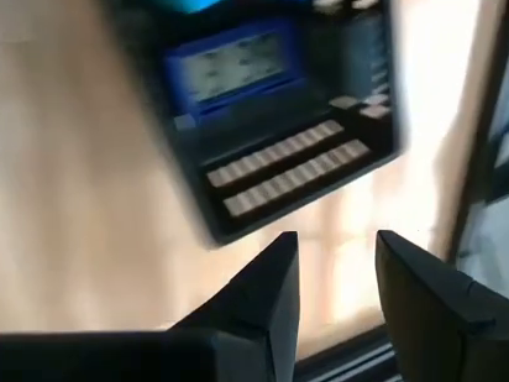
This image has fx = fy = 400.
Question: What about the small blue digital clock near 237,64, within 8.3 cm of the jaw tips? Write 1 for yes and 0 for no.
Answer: 0

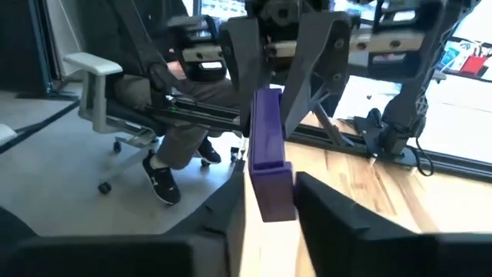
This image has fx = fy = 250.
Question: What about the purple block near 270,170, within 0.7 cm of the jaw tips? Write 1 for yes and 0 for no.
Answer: 0

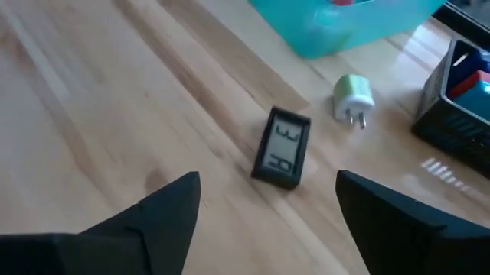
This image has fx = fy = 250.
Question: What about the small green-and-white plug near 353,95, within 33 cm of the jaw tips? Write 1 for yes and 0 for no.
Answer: 1

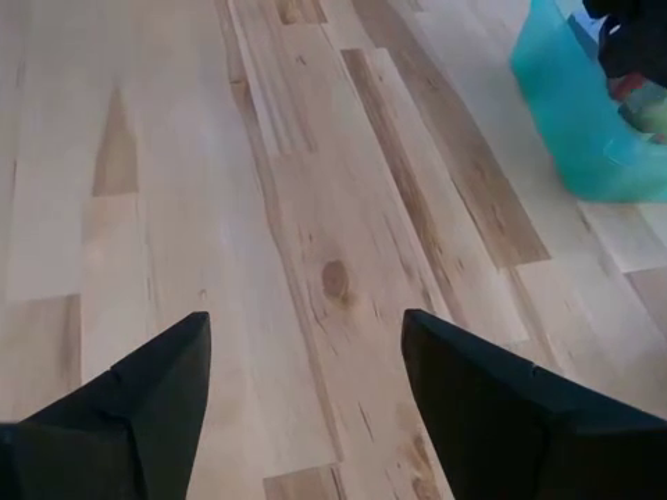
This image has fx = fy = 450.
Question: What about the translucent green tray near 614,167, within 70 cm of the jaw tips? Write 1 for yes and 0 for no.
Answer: 1

